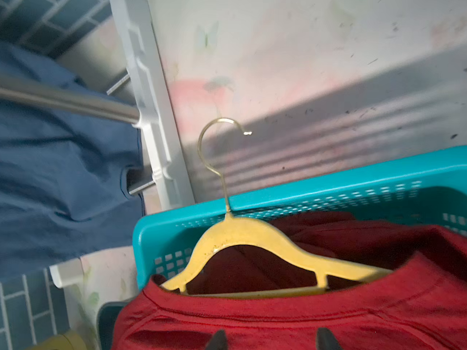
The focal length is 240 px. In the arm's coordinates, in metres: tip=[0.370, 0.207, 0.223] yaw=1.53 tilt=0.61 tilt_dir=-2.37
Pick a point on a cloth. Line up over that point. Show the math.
Cloth: at (457, 332)
Spot straight below the gripper: (327, 266)
Gap right in the picture: about 0.078 m
Gap up in the picture: about -0.028 m
Picture right, in the arm's axes = (cos(yaw), sin(yaw)) = (cos(1.53), sin(1.53)) = (0.041, 0.999)
Picture up, in the arm's axes = (-sin(yaw), cos(yaw)) = (-0.999, 0.041)
Move = gap right * picture right + gap up * picture up = 0.078 * (0.041, 0.999) + (-0.028) * (-0.999, 0.041) = (0.031, 0.077) m
New position = tip + move = (0.370, 0.207) + (0.031, 0.077) = (0.401, 0.284) m
Length of the move = sqrt(0.031^2 + 0.077^2) = 0.083 m
Lined up before moving (within 0.02 m)? 0.083 >= 0.02, so no
